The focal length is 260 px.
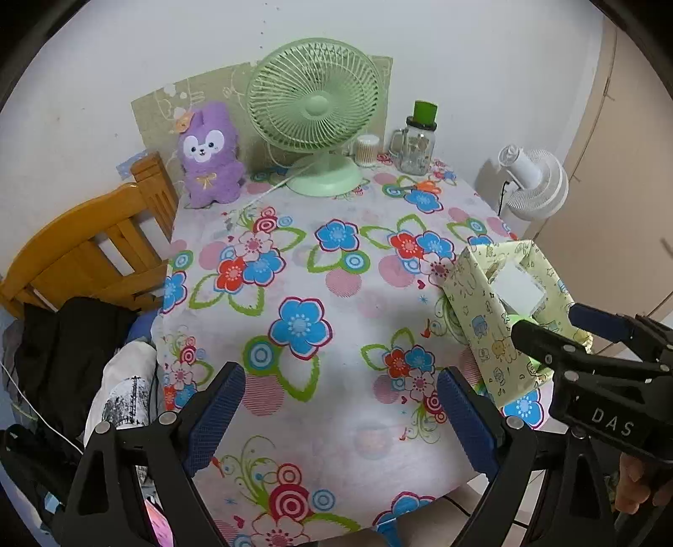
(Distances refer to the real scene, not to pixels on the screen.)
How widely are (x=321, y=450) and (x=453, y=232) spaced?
434 mm

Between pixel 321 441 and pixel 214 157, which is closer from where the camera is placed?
pixel 321 441

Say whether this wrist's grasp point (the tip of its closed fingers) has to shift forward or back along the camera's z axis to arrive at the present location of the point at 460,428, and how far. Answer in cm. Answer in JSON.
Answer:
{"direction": "back", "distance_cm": 4.6}

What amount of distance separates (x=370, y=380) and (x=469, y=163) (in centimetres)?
85.5

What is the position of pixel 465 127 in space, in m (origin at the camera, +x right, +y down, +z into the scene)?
(0.406, -0.535, 0.631)

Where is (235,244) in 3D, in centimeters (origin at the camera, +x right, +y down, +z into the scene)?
(-18.7, -9.0, 43.5)

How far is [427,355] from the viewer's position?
32.8 cm

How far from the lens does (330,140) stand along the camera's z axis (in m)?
0.383

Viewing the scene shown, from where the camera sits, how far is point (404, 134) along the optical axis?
1.650 feet

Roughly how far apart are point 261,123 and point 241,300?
0.289 metres

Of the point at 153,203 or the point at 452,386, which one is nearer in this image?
the point at 452,386

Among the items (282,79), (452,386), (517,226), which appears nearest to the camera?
(452,386)

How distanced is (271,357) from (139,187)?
0.498 metres

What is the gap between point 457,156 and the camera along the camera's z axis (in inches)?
28.70

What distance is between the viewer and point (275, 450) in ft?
0.845

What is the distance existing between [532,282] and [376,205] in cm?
32.9

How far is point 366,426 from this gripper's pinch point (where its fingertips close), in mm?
194

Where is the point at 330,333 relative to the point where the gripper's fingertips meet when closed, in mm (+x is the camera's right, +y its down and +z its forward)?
(-11, 18, 214)

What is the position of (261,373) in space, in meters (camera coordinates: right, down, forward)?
(-0.100, 0.102, 0.311)

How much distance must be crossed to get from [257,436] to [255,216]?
392mm

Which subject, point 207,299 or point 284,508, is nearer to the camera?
point 284,508

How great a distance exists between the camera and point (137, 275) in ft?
2.017

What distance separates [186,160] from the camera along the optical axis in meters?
0.412

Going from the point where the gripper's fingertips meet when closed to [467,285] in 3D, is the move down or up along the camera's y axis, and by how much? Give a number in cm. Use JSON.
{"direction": "up", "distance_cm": 4.6}

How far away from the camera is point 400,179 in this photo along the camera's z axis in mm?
558

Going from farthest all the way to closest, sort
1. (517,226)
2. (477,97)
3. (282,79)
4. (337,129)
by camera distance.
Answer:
(517,226), (477,97), (337,129), (282,79)

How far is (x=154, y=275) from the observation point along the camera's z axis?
64.2 centimetres
